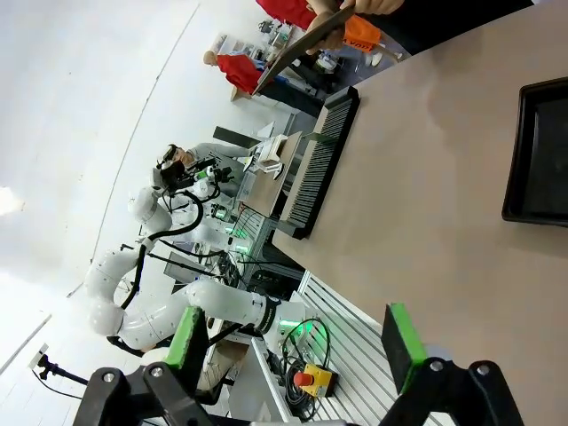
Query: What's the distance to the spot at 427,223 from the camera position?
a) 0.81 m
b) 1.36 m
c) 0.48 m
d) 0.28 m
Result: c)
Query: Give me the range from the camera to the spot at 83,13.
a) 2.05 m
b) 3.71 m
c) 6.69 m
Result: b)
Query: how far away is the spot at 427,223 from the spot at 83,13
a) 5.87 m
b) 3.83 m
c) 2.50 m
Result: a)
